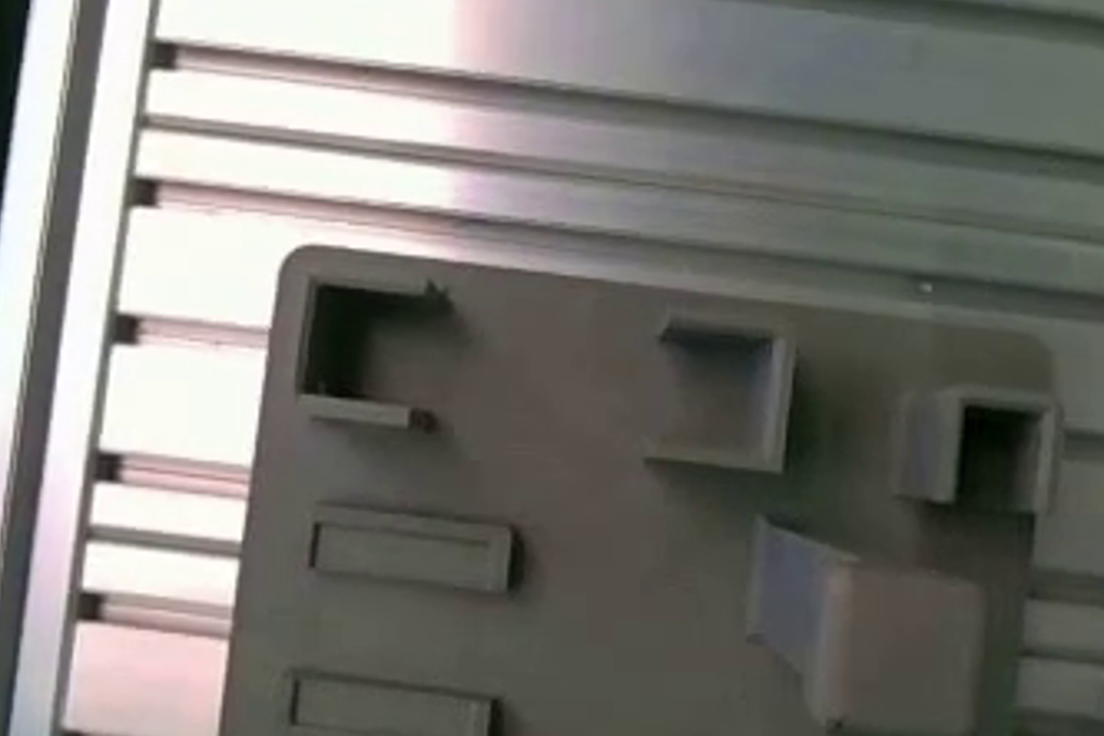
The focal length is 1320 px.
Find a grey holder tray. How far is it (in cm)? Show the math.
Position in the image: (614, 561)
Edge pixels: (237, 613), (1011, 709)
Size in the image = √((1011 − 237)² + (709 − 613)²) = 780 px
True size ≈ 21.6 cm
Depth = focal length × true size / size in the image = 1320 × 21.6 / 780 = 36.6 cm
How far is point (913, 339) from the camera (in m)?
0.367
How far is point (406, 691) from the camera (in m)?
0.356
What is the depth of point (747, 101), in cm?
37.5
